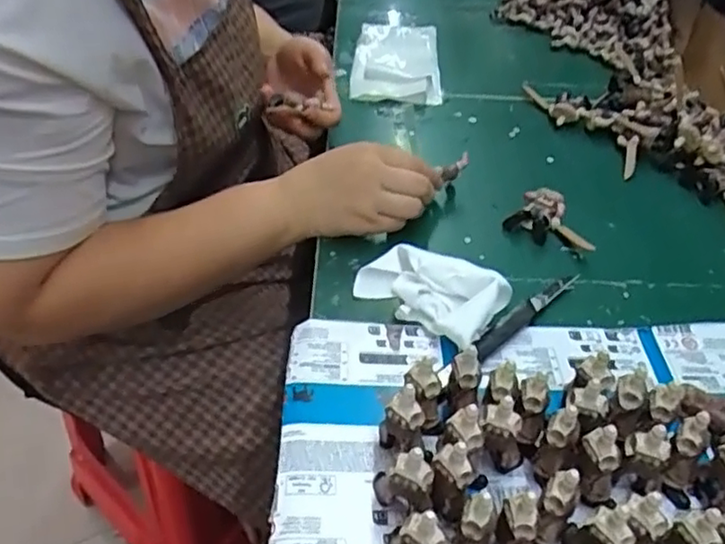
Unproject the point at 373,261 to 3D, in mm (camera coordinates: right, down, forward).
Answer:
(9, -8, 502)

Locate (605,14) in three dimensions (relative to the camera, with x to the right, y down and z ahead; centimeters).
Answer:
(30.9, -32.8, 82.2)

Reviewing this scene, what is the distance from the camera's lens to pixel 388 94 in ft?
2.334

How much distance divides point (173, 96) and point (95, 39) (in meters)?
0.096

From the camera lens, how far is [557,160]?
0.639 metres

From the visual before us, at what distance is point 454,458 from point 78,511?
4.174 feet

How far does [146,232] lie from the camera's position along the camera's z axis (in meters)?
0.522

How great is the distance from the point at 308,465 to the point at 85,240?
0.852 ft

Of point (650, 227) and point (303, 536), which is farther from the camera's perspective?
point (650, 227)

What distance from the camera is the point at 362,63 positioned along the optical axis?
0.756 m

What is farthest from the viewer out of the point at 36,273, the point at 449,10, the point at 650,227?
the point at 449,10

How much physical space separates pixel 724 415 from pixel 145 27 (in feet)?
1.574

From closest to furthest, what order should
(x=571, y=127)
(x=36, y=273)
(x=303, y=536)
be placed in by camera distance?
1. (x=303, y=536)
2. (x=36, y=273)
3. (x=571, y=127)

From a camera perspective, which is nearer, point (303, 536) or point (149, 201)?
point (303, 536)

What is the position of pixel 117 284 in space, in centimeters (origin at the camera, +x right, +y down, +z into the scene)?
(-19.6, 1.0, 51.6)

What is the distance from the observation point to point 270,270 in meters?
0.704

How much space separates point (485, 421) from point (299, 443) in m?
0.113

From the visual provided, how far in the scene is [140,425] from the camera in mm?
615

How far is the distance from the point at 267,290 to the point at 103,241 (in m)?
0.211

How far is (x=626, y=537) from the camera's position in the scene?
0.314 metres

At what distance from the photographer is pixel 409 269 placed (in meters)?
0.487

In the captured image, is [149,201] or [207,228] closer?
[207,228]

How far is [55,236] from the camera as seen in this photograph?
0.476 meters
